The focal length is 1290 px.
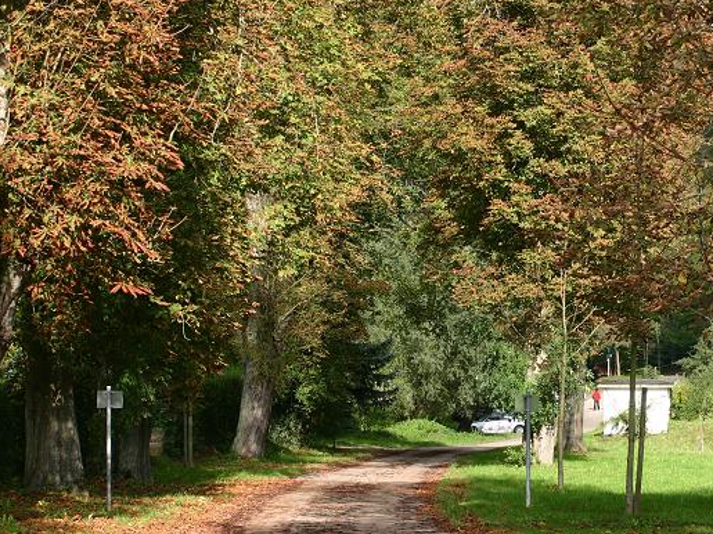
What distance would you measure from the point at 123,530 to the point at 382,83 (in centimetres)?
2670

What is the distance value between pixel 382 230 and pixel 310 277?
32.9 ft

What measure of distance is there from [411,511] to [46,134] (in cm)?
1052

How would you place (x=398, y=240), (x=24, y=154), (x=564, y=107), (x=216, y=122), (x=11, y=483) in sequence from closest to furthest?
1. (x=24, y=154)
2. (x=216, y=122)
3. (x=11, y=483)
4. (x=564, y=107)
5. (x=398, y=240)

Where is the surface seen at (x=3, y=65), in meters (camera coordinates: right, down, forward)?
(-4.85, -2.77, 17.99)

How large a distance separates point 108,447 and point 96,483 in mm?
7566

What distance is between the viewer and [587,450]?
50210 mm

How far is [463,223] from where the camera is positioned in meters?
38.5

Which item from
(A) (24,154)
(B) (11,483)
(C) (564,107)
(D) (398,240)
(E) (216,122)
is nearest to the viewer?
(A) (24,154)

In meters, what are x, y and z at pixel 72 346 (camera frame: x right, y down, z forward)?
(-5.12, 1.44, 23.44)

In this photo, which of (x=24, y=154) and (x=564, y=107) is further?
(x=564, y=107)

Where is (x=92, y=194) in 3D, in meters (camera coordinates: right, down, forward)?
(-3.32, -0.91, 16.35)

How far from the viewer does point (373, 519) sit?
851 inches

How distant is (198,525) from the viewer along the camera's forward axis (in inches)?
814

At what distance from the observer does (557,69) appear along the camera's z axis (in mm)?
35928

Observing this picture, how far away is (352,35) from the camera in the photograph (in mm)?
37379

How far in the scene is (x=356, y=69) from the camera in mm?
35658

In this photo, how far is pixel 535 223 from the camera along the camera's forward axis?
34.3m

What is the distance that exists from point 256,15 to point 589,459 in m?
20.6

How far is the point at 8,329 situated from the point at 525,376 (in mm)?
17042

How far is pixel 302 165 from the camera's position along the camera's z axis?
31.6 m

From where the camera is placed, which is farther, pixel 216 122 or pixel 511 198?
pixel 511 198
